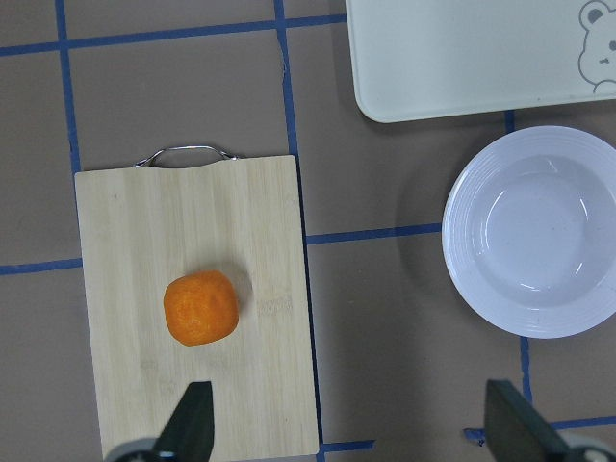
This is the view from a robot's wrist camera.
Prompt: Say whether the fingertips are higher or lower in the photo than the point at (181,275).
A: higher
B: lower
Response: B

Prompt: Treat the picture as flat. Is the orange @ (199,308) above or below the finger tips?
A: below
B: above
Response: B

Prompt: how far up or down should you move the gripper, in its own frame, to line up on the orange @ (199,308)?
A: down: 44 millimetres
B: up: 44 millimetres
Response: A

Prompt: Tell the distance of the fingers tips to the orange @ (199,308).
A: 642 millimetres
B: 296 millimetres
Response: B

